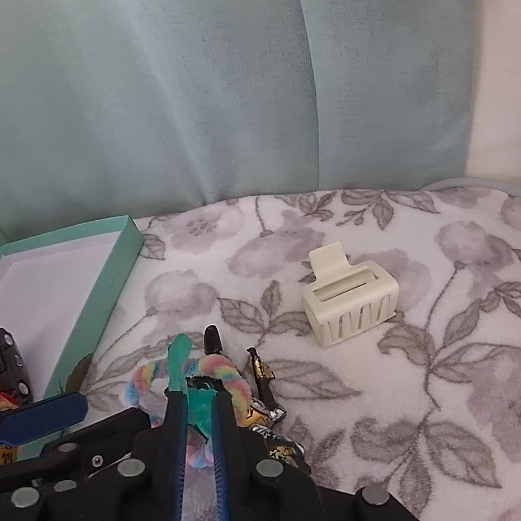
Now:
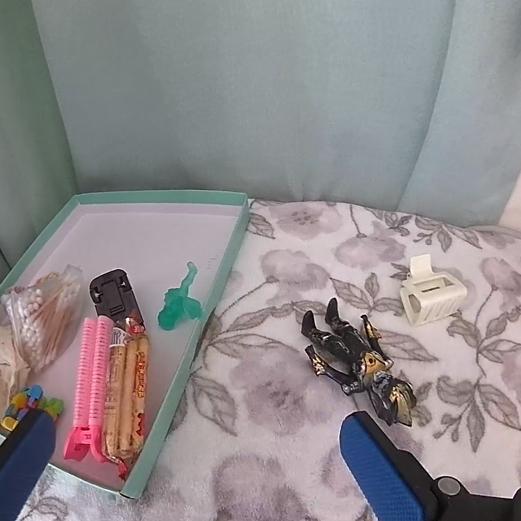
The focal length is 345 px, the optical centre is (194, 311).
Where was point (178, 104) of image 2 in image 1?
[42, 140]
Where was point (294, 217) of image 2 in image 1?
[189, 228]
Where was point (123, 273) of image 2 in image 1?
[4, 331]
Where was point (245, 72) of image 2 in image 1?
[84, 86]
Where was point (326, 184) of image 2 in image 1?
[219, 180]
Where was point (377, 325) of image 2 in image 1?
[270, 354]
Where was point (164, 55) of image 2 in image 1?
[10, 97]
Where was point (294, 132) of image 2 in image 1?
[159, 132]
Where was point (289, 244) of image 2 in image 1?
[179, 262]
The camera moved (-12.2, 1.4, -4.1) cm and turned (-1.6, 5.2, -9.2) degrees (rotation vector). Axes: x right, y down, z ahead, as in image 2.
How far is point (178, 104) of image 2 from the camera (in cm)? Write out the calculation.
Match in image 1: (42, 140)
Lens distortion: too large to triangulate
Depth by eye ≈ 29.5 cm
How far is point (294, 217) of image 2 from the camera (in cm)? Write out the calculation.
Match in image 1: (189, 228)
Lens distortion: too large to triangulate
Depth by eye ≈ 33.8 cm
